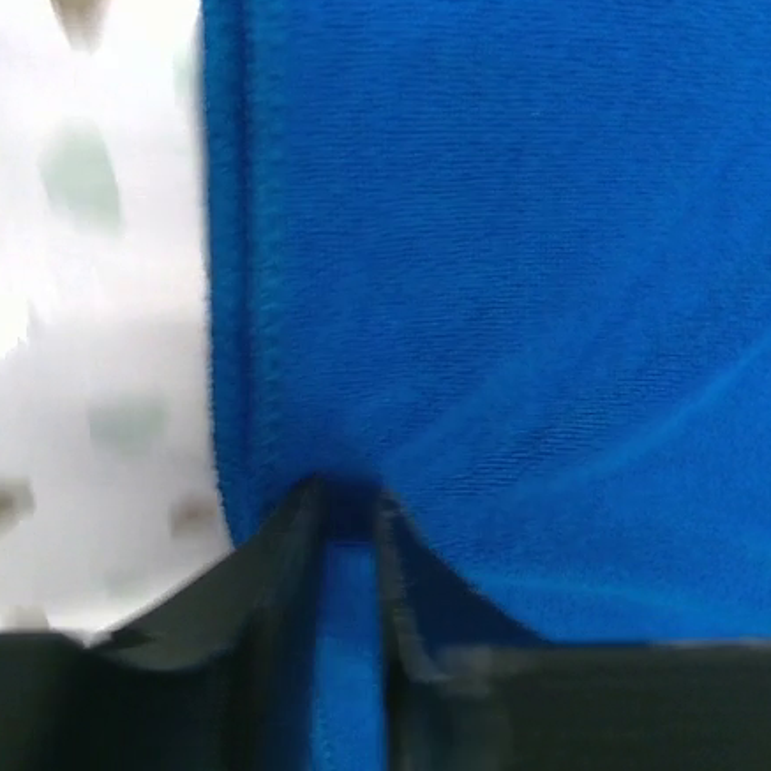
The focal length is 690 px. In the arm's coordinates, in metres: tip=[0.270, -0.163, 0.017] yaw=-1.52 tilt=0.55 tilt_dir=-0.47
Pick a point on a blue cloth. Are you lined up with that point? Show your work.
Blue cloth: at (574, 228)
Spot straight below the gripper: (341, 489)
Error right in the image ≈ 0.052 m
Error up in the image ≈ 0.055 m
Image right, in the arm's axes = (cos(yaw), sin(yaw)) = (cos(-1.52), sin(-1.52)) = (0.051, -0.999)
Image up, in the arm's axes = (-sin(yaw), cos(yaw)) = (0.999, 0.051)
Move = error right * image right + error up * image up = 0.052 * (0.051, -0.999) + 0.055 * (0.999, 0.051) = (0.058, -0.049) m
Goal = tip + move = (0.270, -0.163) + (0.058, -0.049) = (0.328, -0.212) m
Length of the move = sqrt(0.058^2 + (-0.049)^2) = 0.076 m
Lined up (within 0.02 m)? 0.076 >= 0.02, so no
